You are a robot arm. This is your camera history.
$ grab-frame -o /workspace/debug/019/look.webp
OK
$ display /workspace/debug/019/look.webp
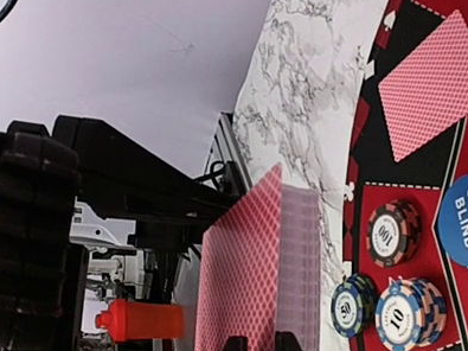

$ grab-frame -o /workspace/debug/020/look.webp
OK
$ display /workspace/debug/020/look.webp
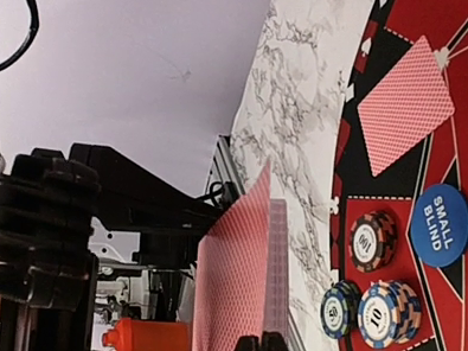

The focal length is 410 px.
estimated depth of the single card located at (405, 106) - 10.1 in
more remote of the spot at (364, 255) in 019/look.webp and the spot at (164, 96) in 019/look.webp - The spot at (164, 96) in 019/look.webp
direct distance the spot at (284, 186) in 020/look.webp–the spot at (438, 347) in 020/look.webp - 10.3 in
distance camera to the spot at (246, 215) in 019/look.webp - 5.4 in
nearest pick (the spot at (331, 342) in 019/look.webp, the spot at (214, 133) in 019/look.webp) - The spot at (331, 342) in 019/look.webp
